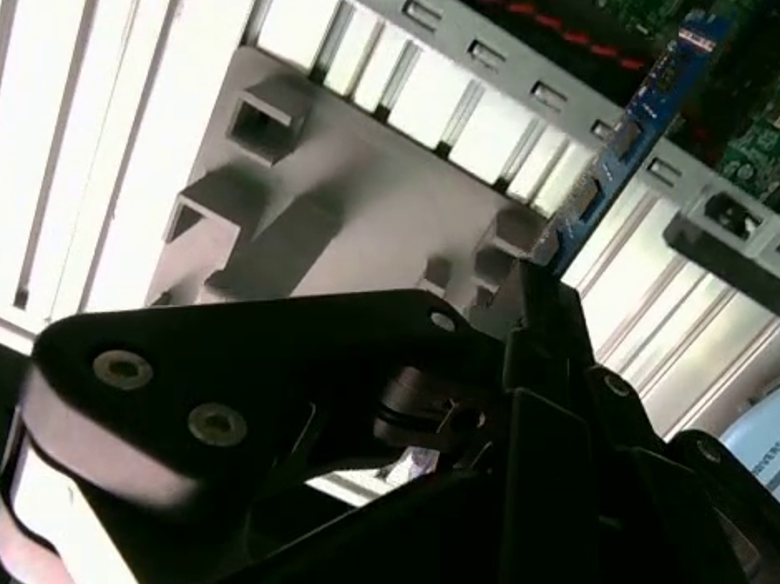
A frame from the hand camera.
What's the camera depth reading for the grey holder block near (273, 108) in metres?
The depth is 0.330 m.

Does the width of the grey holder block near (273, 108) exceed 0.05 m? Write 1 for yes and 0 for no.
0

